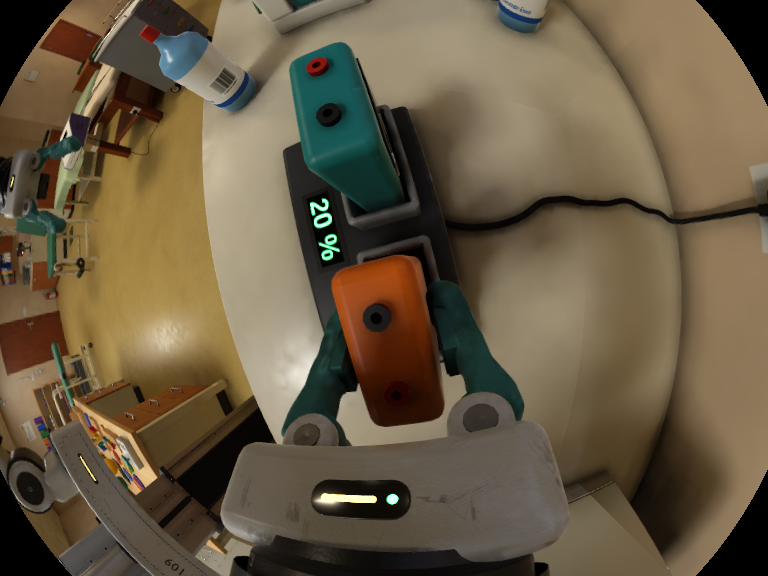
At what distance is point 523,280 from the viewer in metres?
0.203

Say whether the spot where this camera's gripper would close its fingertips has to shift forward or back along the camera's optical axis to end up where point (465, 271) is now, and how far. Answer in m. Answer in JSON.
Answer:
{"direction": "forward", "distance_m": 0.088}

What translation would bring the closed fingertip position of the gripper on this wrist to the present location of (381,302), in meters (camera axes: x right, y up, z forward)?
(-0.007, 0.007, -0.041)

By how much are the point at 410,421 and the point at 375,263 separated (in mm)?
59

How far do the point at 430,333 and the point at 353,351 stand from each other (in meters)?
0.027

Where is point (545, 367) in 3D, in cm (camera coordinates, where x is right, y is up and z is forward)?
(15.7, -7.8, 20.7)

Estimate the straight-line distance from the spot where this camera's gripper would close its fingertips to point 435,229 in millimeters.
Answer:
91

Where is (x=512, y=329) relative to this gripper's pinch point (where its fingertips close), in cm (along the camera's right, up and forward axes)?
(11.0, -2.6, 8.7)

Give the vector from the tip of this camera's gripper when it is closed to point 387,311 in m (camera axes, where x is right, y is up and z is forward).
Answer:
(-0.005, 0.004, -0.044)

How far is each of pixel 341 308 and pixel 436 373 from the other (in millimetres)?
40

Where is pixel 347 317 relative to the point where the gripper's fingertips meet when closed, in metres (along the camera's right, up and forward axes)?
(-0.018, 0.002, -0.038)

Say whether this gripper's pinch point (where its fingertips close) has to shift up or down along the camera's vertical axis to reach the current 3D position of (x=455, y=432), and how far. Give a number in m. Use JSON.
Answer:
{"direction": "down", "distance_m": 0.025}

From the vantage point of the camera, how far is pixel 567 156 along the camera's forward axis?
17.9cm

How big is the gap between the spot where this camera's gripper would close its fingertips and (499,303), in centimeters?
12.8

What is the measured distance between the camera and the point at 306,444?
6.2 cm

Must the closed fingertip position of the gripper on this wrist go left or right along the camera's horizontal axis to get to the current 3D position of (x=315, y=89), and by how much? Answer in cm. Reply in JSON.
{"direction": "left", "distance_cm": 3.3}

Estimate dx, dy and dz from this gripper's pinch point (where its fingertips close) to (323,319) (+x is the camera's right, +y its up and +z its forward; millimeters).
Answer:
(-57, -15, 87)

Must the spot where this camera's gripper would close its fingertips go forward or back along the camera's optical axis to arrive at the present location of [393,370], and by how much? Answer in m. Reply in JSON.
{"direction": "back", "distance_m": 0.039}

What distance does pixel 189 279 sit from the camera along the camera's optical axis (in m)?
1.323

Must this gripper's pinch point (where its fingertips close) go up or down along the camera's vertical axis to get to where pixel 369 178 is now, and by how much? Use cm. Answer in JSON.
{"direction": "up", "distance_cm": 6.0}
